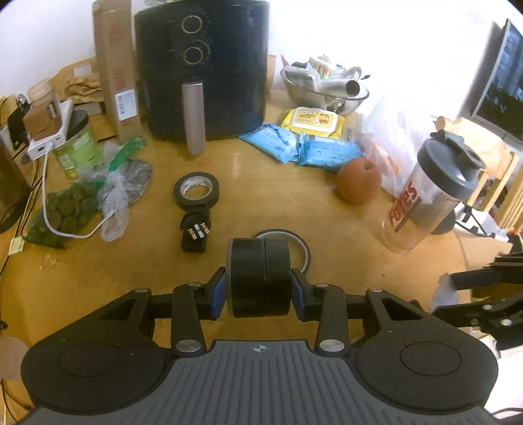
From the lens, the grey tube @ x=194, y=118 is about 35.4 cm away.
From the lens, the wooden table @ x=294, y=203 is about 38.7 cm away.
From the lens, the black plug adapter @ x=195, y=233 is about 30.1 cm away.
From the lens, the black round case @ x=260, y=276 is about 13.4 cm away.
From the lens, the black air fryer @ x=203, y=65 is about 33.0 cm away.
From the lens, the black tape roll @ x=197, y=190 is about 38.7 cm away.
